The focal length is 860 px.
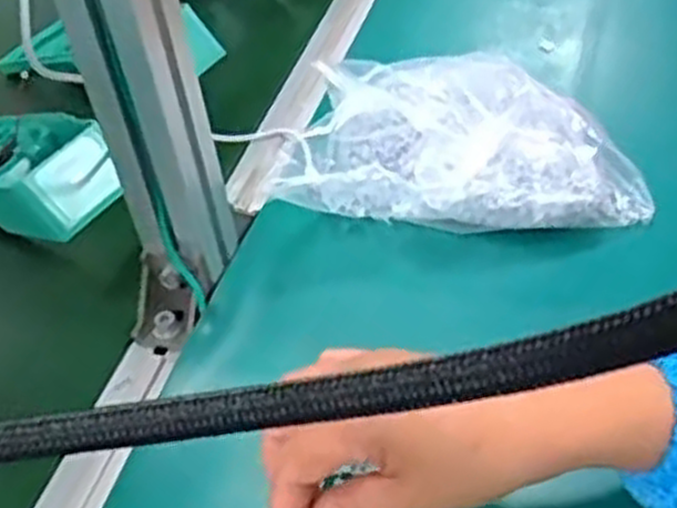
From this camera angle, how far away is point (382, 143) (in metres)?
0.588

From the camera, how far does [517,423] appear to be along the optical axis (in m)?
0.331

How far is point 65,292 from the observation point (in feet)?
1.795

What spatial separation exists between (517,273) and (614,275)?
6.3cm

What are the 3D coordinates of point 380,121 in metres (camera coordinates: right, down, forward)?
(0.029, -0.087, 0.583)

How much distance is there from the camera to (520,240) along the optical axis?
20.99 inches

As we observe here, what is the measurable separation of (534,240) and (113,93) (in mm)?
262

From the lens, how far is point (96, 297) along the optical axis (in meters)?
0.540

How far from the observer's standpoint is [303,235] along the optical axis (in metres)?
0.523

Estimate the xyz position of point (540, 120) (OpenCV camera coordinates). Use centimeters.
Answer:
(13.0, -8.5, 55.7)

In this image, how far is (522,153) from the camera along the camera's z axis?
0.551 meters

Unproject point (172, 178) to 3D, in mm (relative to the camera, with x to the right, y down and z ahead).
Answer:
(-87, -39, 464)

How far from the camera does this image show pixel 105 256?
0.571 metres

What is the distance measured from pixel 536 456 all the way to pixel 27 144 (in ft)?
1.473

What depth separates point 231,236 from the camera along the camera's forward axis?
0.527 metres

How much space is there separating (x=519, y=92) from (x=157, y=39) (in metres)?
0.242

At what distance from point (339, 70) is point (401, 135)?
0.200ft

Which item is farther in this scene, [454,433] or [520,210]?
[520,210]

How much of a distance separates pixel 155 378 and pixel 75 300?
0.291ft
